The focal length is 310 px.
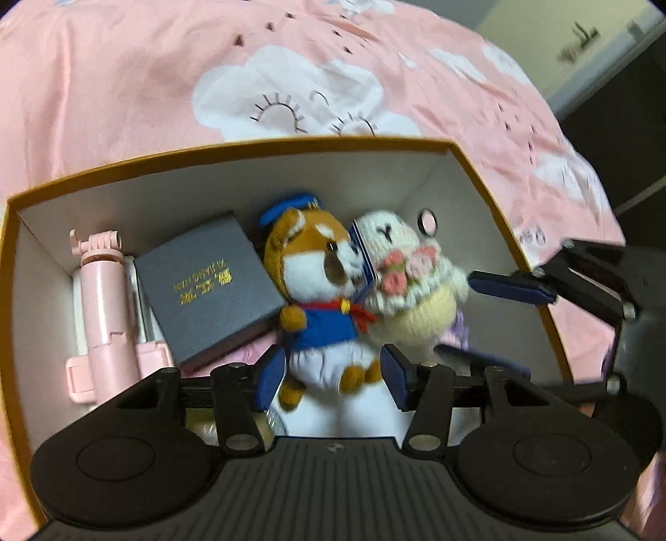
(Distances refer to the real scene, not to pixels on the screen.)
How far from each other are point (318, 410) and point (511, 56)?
2.398 metres

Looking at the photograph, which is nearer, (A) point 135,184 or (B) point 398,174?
(A) point 135,184

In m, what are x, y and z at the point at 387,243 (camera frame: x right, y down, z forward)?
(0.038, -0.025, 0.216)

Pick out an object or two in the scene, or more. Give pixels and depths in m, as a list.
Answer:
- open cardboard box (501, 223): 0.185 m

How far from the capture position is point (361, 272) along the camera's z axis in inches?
7.88

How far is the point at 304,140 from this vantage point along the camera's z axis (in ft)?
0.509

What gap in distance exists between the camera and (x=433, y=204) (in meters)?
0.239

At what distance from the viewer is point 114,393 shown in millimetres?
117

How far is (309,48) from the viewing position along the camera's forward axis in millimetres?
267

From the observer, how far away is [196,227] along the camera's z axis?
17.9cm

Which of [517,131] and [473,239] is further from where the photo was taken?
[517,131]

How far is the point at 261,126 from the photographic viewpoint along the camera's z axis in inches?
10.27

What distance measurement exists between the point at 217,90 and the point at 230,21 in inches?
3.30

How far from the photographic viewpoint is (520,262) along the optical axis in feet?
0.582

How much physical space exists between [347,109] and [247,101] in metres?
0.107

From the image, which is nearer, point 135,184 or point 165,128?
point 135,184

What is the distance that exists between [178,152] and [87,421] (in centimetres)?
12.3

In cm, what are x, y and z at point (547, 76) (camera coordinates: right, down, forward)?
(136.4, -129.0, 130.7)
